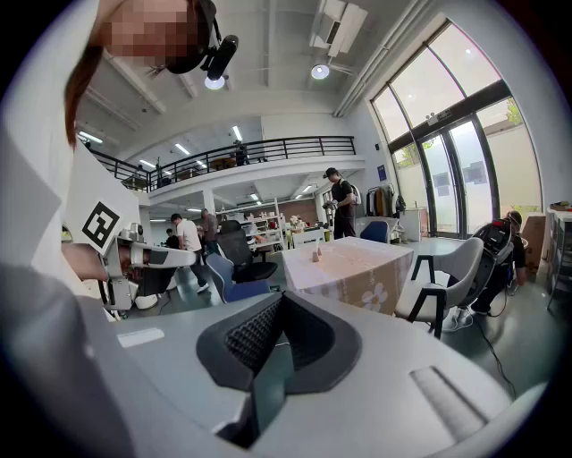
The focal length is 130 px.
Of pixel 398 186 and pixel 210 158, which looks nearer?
pixel 398 186

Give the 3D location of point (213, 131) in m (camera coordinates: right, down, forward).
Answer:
(-2.846, -3.748, 4.279)

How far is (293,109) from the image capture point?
13.066 feet

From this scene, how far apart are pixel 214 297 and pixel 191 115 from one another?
18.705ft

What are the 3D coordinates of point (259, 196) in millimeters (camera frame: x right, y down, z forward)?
(-1226, -1417, 6231)

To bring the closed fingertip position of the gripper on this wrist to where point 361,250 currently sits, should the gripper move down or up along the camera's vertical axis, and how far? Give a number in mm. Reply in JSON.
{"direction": "down", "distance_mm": 108}

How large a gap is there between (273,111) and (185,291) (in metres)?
5.92

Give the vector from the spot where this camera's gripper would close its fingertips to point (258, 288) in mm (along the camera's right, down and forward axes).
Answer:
(-260, 567, 1152)

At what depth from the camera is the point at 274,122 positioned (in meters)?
4.11

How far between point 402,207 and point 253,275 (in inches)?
147.45

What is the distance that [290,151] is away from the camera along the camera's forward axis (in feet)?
13.52

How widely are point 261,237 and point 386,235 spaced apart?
3.78m

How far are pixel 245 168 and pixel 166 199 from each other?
294.2 centimetres

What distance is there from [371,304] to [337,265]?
26.7cm

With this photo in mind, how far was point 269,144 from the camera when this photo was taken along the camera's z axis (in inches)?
161.32

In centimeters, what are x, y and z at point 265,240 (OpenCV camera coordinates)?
(-63.7, 45.2, 431.6)

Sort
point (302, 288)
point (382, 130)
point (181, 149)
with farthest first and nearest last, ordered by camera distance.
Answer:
point (181, 149) > point (382, 130) > point (302, 288)

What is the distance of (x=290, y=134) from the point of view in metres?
4.14

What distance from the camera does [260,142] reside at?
3.97m

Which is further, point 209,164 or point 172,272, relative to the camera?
point 209,164

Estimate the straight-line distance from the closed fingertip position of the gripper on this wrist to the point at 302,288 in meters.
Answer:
0.45

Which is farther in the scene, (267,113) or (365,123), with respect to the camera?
(267,113)

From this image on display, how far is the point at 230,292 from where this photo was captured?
3.987ft

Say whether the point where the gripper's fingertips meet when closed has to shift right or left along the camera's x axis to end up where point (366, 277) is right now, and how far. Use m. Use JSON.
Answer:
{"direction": "right", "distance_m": 0.376}

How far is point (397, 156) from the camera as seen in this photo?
2991mm

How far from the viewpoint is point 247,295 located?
1147 millimetres

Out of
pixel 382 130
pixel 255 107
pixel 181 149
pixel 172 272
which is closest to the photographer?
pixel 172 272
